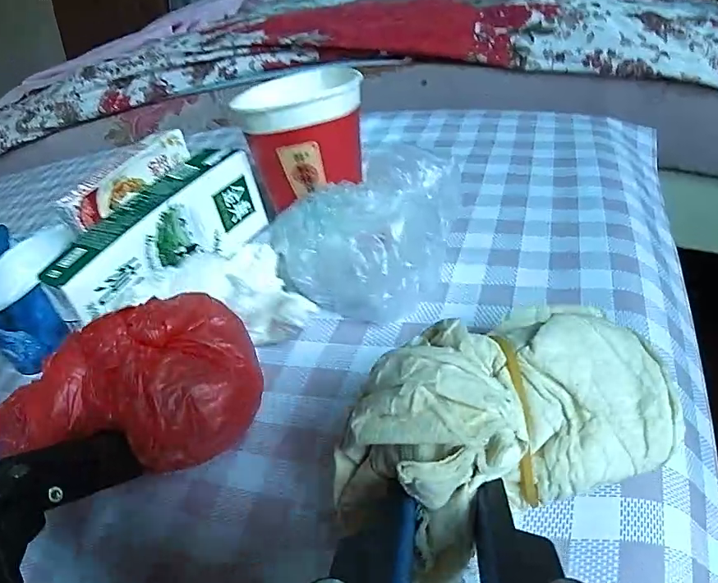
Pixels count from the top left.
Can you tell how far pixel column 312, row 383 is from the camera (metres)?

about 0.195 m

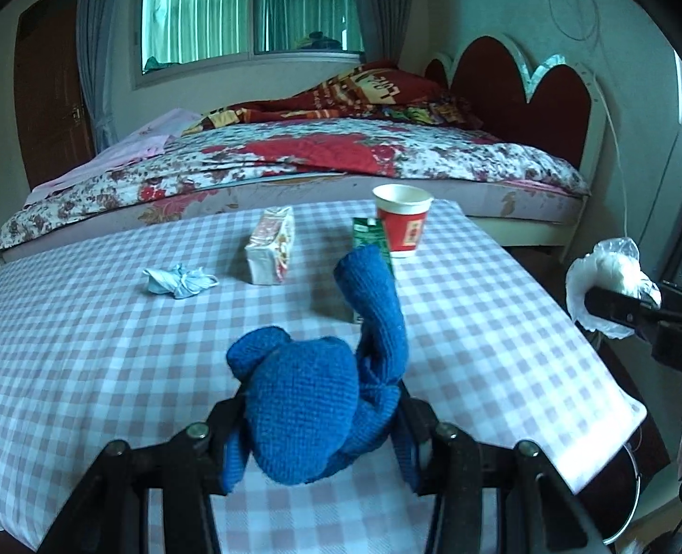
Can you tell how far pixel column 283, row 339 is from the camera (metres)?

about 0.093 m

